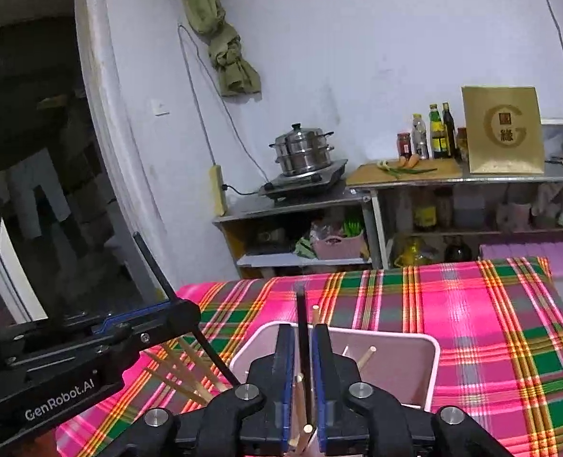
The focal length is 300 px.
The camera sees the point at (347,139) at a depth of 57.2 inches.
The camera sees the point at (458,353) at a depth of 11.4 inches.
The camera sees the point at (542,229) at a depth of 37.6 inches.
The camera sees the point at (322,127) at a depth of 58.4 inches.
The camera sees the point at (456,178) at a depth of 34.3 inches.
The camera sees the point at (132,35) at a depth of 37.9 inches.
